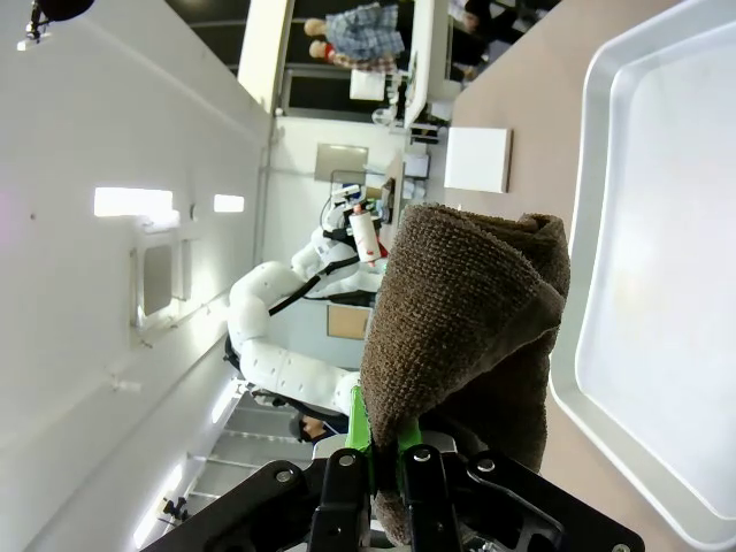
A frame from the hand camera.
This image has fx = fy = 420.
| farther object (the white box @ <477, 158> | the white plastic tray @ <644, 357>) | white box |
